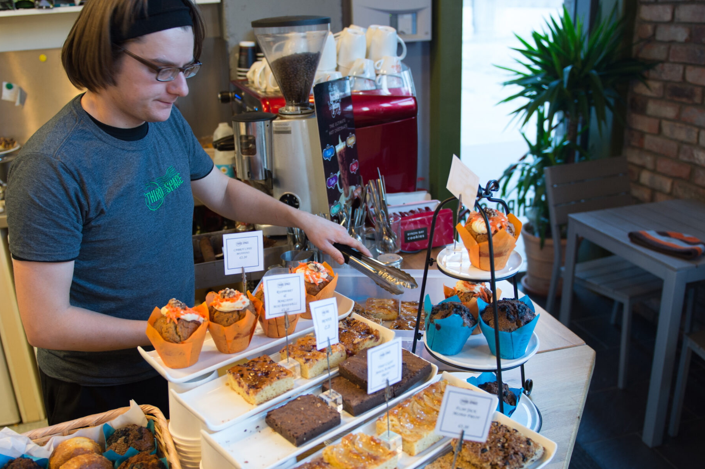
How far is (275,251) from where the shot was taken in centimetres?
215

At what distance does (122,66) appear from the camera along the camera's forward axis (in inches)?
52.5

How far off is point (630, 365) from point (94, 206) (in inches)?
112

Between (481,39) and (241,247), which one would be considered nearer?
(241,247)

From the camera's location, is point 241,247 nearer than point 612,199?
Yes

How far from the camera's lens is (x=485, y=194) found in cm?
131

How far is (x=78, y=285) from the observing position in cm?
148

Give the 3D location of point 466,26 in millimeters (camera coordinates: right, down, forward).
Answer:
(791, -1447, 4532)

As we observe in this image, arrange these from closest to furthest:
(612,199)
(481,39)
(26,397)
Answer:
(26,397), (612,199), (481,39)

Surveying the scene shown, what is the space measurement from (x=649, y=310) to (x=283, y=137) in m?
2.63

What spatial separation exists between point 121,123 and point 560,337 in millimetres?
1265

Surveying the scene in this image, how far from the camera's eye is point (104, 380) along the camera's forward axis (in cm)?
163

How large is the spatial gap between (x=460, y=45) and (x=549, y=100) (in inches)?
24.5

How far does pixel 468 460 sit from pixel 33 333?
91cm

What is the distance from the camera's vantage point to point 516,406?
133 centimetres

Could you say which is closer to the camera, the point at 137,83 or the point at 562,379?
the point at 137,83

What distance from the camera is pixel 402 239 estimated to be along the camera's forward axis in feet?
7.28

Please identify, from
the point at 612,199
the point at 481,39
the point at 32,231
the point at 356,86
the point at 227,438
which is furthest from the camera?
the point at 481,39

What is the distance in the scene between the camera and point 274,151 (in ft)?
6.83

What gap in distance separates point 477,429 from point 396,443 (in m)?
0.17

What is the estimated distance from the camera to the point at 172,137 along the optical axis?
1.64m

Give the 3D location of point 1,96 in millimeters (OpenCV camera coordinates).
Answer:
(-1741, -685, 3147)

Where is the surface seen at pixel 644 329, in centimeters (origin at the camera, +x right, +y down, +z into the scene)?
(163, 53, 364)
